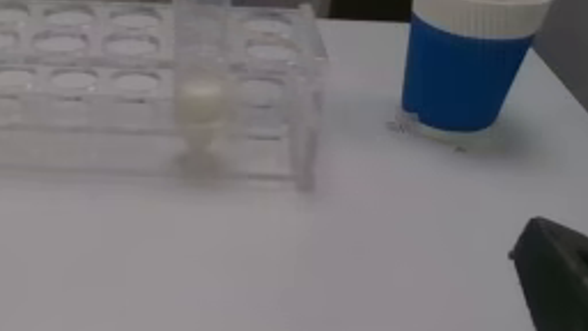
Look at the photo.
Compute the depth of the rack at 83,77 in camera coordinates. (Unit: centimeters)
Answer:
38.5cm.
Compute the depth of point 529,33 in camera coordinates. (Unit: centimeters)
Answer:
45.3cm.
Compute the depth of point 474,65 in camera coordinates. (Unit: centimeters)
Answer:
45.4cm.
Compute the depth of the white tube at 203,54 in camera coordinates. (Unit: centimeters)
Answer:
38.8cm.
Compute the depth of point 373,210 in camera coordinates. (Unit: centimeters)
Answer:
41.2cm.
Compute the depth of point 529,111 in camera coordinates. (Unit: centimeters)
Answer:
53.2cm.
